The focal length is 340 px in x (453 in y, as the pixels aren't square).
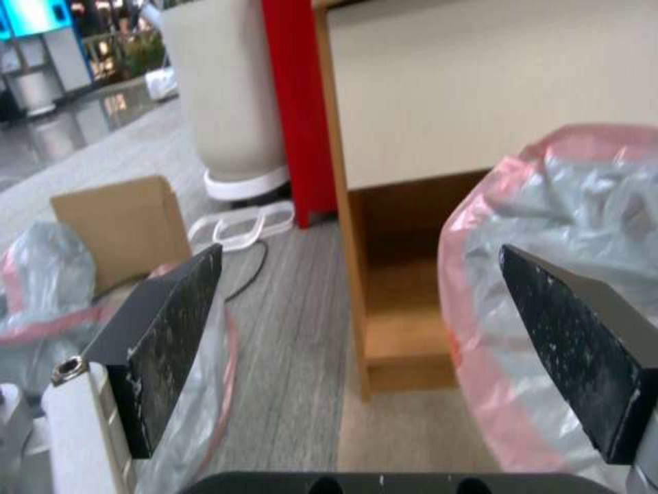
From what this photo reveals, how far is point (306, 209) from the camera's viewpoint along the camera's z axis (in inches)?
38.46

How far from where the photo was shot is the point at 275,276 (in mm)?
839

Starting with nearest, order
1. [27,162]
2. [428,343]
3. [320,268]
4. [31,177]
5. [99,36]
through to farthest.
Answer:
[428,343] → [320,268] → [31,177] → [27,162] → [99,36]

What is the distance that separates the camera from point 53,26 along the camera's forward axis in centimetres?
475.2

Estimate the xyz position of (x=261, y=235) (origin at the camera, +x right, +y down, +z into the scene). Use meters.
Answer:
(-0.203, -0.026, 0.998)

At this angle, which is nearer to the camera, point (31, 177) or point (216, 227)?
point (216, 227)

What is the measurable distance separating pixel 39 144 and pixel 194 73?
3.123 meters

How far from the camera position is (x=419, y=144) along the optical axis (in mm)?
370

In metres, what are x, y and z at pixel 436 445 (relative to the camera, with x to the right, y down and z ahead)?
(0.148, 0.206, 0.463)

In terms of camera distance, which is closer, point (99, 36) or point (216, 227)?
point (216, 227)

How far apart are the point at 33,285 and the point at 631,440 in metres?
0.937

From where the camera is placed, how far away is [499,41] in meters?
0.322

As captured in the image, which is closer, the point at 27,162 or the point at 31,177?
the point at 31,177

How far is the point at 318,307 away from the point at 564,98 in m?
0.514

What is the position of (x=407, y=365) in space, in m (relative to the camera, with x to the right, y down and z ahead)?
(0.117, 0.133, 0.504)

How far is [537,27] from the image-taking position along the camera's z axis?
0.314 meters

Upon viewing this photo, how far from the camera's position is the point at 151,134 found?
97.42 inches

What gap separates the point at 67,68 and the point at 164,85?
2260 millimetres

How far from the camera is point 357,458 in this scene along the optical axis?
1.547ft

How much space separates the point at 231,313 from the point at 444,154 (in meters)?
0.563

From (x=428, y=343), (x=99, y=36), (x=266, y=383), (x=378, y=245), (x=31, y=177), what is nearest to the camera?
(x=428, y=343)

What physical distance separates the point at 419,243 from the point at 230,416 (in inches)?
17.09

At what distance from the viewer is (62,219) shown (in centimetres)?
82.8
